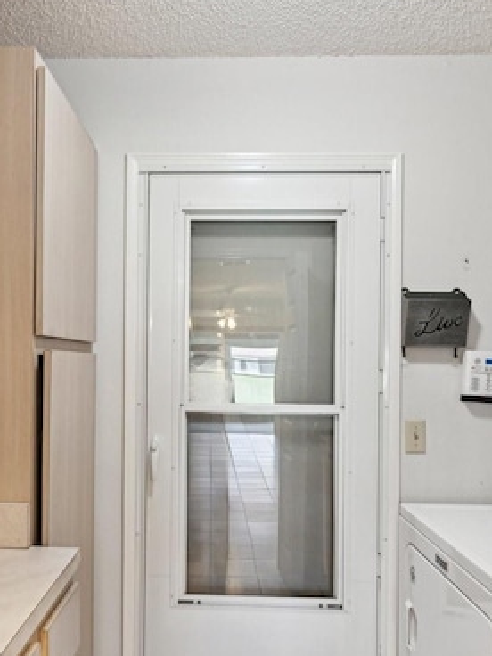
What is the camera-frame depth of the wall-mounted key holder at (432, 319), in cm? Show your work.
Edges: (401, 323), (470, 323)
True size across the line of sight ≈ 23.9 cm
Apparent size = 470 - 401 = 69 px
Focal length ≈ 600 px
Distance = focal length · true size / apparent size = 600 · 23.9 / 69 = 207.8 cm
